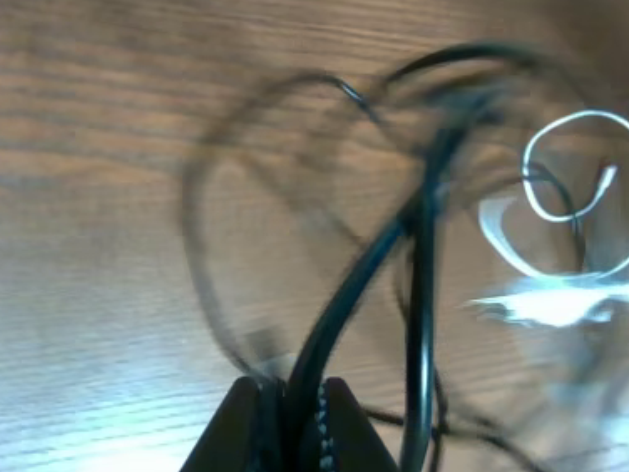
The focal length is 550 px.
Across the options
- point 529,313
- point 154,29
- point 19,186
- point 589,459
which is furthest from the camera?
point 589,459

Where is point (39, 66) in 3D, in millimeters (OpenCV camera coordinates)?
(-142, -87, 270)

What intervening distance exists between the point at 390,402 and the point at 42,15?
0.315 metres

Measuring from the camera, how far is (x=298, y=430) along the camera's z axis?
0.086 meters

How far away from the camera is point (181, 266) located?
0.309 meters

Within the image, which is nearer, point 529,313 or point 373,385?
point 373,385

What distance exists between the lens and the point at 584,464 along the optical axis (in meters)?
0.467

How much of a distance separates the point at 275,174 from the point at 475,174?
0.515 ft

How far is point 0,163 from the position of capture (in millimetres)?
265

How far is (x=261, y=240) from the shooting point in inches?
12.96

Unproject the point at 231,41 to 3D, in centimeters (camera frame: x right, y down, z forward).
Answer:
(-4.9, -11.5, 31.4)

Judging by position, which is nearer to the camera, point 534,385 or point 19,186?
point 19,186

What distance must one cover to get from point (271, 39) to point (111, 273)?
0.166m

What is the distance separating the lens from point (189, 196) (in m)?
0.308

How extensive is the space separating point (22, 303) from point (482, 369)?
31.4 centimetres

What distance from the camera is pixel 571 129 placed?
438 millimetres

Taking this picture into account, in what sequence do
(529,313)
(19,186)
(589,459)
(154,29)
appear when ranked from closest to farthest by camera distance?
(19,186)
(154,29)
(529,313)
(589,459)

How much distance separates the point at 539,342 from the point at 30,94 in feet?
1.293

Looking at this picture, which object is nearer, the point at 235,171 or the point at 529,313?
the point at 235,171

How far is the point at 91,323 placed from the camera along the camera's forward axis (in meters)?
0.290

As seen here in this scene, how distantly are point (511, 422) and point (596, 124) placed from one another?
0.249 metres

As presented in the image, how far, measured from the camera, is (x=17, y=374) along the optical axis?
275 mm

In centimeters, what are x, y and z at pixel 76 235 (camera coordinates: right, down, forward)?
(-12.7, -0.1, 28.3)
